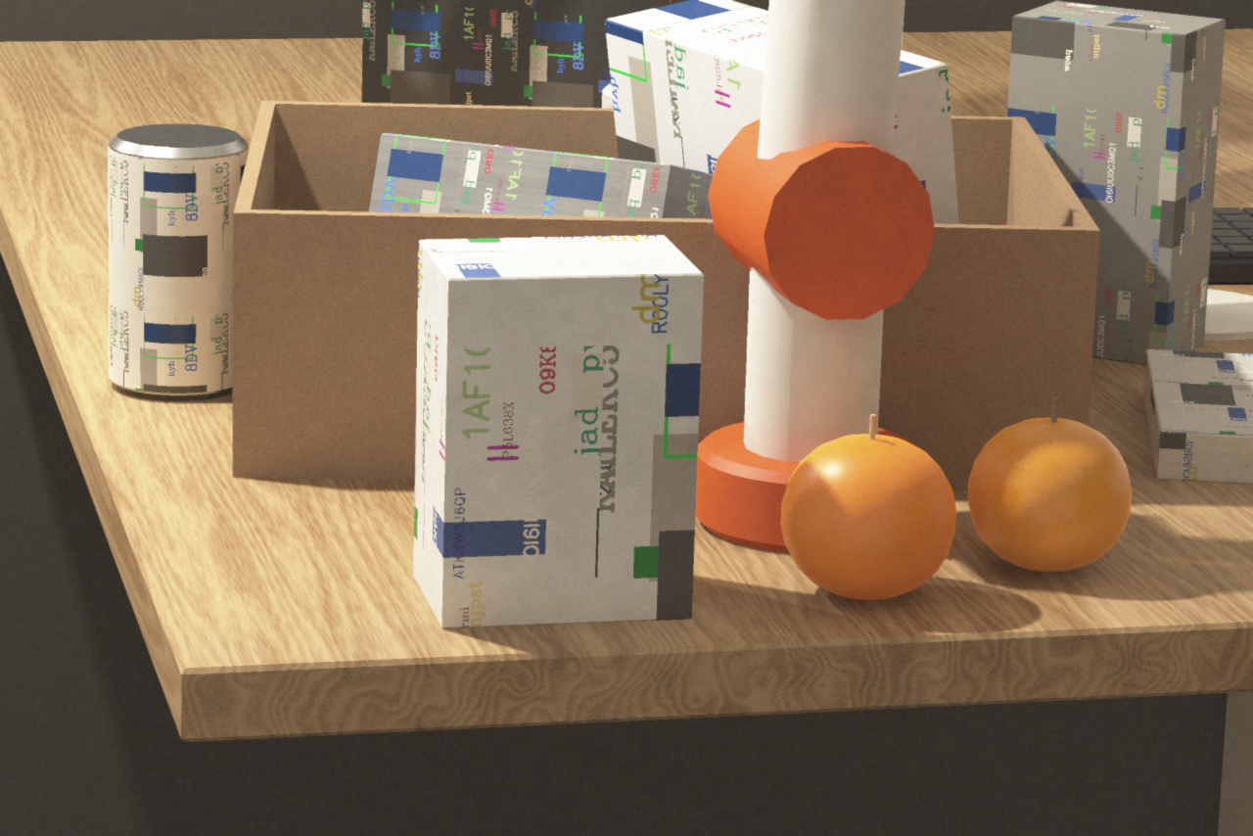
Depth reading at the can located at (x=172, y=259)? I need it in m. Leave out the unit.
1.97
What is the distance between the camera and the box located at (x=556, y=430)? I need it in m. Leave out the unit.
1.66
Depth of point (x=898, y=747) from the viewer? I need it in m. Leave out the unit.
3.19
Estimate depth: point (x=754, y=538). I need it in m. Leave out the unit.
1.78
Is point (x=9, y=316) further away from the camera than point (x=631, y=460)?
Yes
